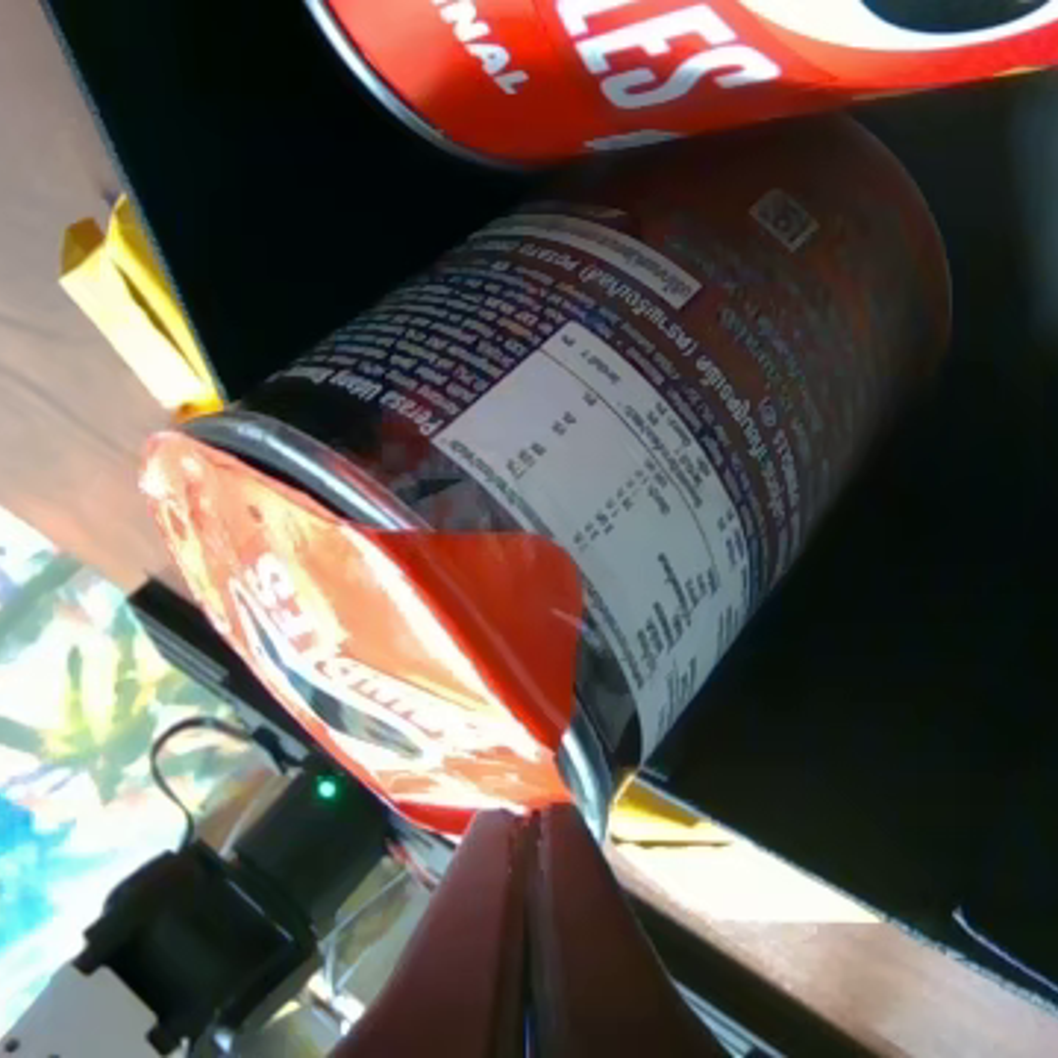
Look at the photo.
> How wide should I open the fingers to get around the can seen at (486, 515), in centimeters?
6.1 centimeters
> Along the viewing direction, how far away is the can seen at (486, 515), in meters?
0.098 meters
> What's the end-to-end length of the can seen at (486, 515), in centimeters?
11.2 centimeters
